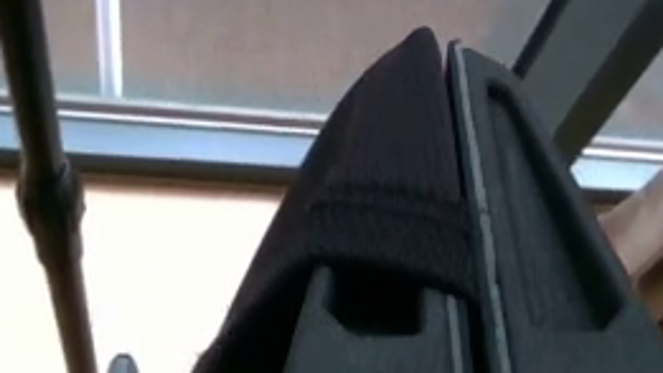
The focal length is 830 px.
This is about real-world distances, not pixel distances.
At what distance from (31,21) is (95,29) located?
40.21 inches

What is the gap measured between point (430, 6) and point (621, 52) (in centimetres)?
30.3

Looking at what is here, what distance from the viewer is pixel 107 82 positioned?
133.4 cm

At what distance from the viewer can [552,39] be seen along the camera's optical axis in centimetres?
119.5

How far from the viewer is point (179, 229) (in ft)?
4.392

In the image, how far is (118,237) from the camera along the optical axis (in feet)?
4.305

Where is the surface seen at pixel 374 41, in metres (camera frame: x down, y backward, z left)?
(-0.224, -1.257, -0.069)

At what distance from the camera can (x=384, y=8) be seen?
119.7 centimetres

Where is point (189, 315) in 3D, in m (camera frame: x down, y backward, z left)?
(0.192, -1.272, 0.210)

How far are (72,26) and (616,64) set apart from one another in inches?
30.46

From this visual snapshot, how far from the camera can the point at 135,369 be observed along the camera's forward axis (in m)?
1.196

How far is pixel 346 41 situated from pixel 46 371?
64.0 centimetres

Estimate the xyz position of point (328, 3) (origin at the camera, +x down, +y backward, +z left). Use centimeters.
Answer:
(-26.8, -118.8, 0.2)

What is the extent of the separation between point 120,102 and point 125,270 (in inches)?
11.00

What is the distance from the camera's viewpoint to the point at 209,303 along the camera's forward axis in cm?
128.6

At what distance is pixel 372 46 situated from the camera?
4.155 feet

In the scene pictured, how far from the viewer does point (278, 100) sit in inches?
54.72
